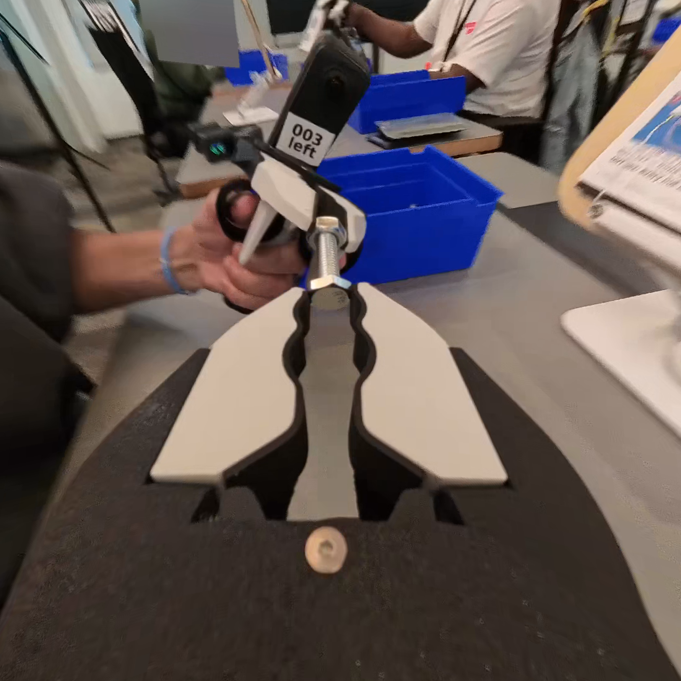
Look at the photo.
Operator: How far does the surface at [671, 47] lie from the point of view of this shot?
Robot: Roughly 249 millimeters.
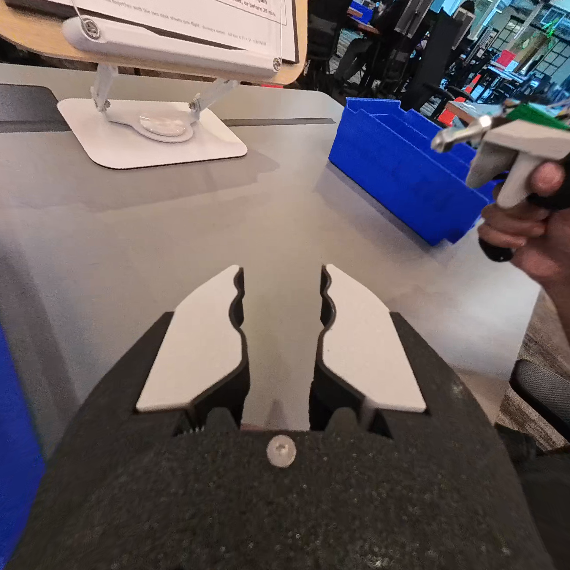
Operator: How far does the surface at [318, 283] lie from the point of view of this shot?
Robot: Roughly 290 millimeters.
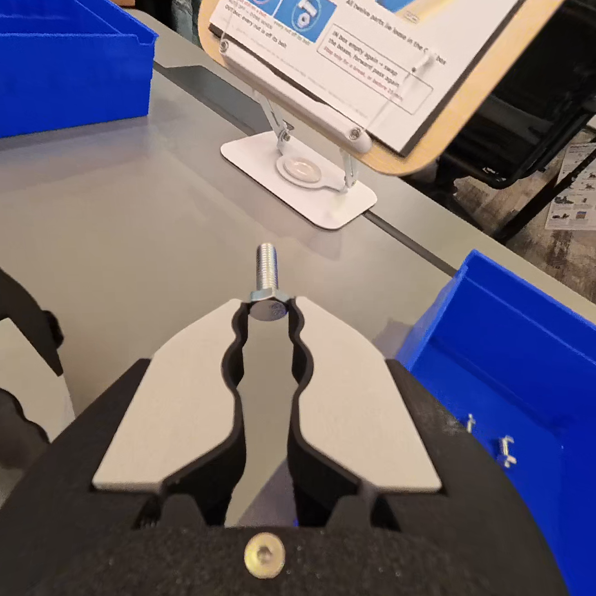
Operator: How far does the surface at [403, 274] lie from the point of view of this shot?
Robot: Roughly 462 millimeters.
